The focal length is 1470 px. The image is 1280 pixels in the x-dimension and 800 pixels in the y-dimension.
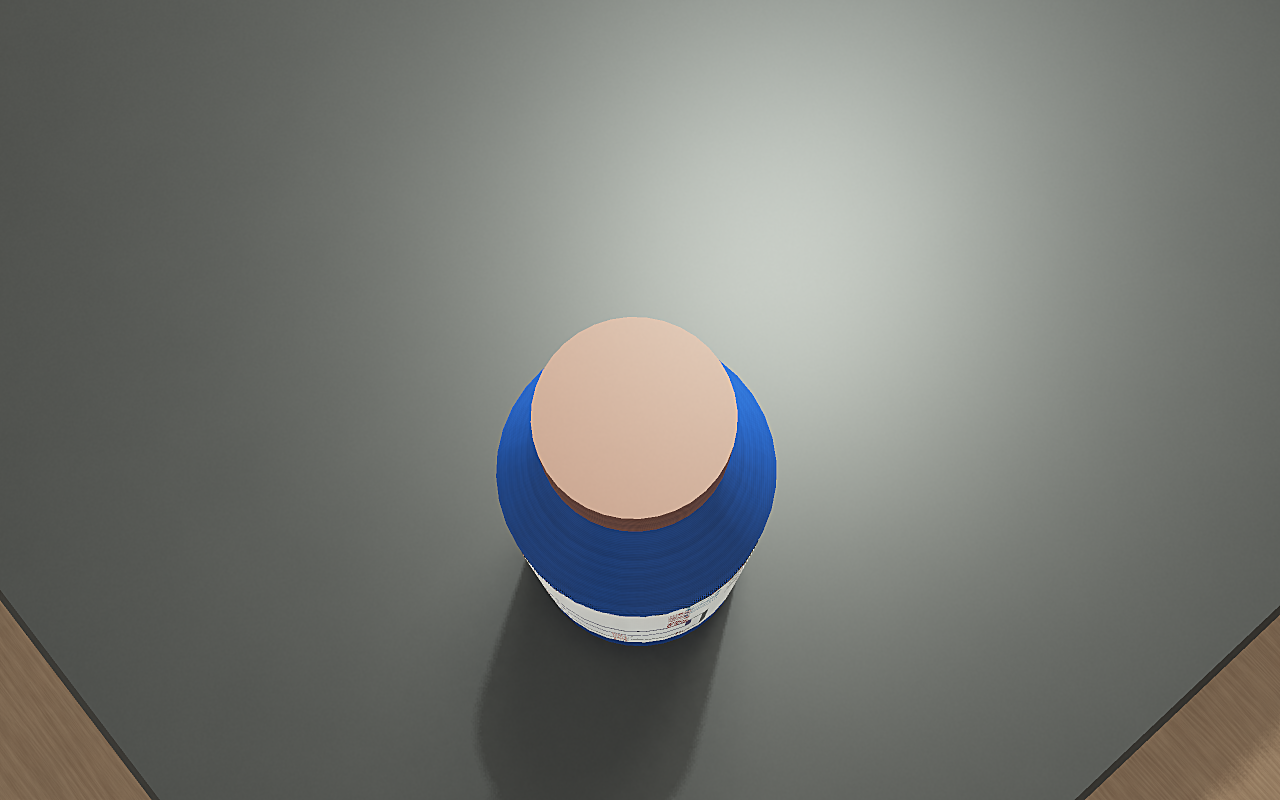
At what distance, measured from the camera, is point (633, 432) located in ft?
0.696

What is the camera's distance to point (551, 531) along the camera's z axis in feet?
0.780

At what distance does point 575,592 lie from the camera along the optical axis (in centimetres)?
24.8

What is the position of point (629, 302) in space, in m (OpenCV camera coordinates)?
(-0.003, -0.024, 0.361)

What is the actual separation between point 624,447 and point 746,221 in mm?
165

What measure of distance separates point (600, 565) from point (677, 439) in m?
0.035

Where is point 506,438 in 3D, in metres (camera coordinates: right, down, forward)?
(-0.023, 0.007, 0.251)

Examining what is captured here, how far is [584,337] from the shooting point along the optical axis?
8.48 inches

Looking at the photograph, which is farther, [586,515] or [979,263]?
[979,263]

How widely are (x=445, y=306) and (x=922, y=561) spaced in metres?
0.131

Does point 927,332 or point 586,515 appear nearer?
point 586,515

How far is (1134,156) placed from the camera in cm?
36.9

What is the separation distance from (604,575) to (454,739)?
0.379 ft

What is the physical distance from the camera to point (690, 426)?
0.212m

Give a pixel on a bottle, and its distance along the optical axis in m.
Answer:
[636, 479], 0.211 m

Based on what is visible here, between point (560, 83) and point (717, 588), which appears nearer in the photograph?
point (717, 588)

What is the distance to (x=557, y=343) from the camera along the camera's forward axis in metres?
0.359

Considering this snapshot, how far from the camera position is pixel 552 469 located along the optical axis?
8.31 inches
